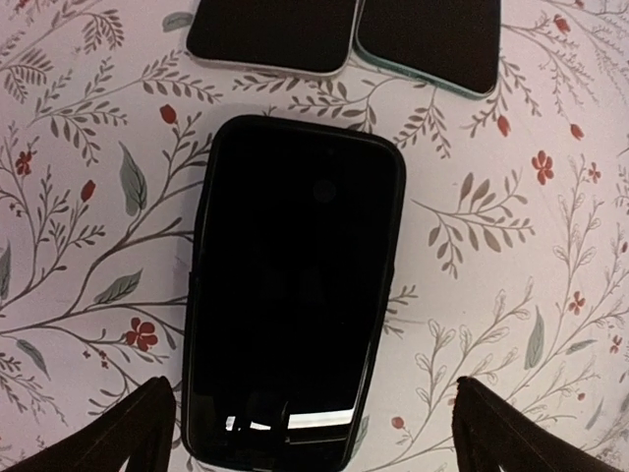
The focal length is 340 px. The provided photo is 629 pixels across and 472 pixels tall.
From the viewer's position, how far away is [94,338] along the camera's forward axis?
5.05 inches

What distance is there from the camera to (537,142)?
0.141 meters

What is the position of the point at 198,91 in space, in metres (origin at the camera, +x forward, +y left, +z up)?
(0.130, 0.049, 0.060)

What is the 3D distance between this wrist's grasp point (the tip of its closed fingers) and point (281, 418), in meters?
0.043

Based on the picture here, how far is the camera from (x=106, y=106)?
12.7 cm

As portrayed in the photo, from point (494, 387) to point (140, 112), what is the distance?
0.707 feet

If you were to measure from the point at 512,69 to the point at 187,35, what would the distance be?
16.2 centimetres

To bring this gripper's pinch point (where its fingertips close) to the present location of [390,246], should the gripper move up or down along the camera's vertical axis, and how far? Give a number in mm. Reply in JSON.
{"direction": "up", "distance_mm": 46}

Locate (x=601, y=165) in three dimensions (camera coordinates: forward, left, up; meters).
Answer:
(0.145, -0.173, 0.039)

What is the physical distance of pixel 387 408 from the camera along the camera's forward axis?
0.138m

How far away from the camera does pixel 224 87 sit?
131mm

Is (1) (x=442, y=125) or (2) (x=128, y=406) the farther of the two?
(1) (x=442, y=125)

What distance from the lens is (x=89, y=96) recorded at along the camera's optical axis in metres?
0.126

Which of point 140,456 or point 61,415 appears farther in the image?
point 61,415

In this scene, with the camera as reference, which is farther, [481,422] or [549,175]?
[549,175]

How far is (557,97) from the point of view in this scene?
0.465 ft

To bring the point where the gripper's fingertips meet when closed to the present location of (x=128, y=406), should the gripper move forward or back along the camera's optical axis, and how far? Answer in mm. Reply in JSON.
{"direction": "back", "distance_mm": 22}

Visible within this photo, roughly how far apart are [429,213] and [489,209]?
0.032 metres

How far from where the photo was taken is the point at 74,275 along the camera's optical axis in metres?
0.127

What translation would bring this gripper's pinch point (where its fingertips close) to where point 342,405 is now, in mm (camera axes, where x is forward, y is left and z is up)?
(33, -13, -21)

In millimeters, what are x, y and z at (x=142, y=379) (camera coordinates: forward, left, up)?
(130, 77, -67)

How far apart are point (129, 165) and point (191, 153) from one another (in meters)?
0.029

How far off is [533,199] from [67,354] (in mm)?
243

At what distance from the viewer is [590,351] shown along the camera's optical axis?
0.482 ft

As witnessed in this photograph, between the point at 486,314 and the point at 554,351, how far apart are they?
0.196 ft
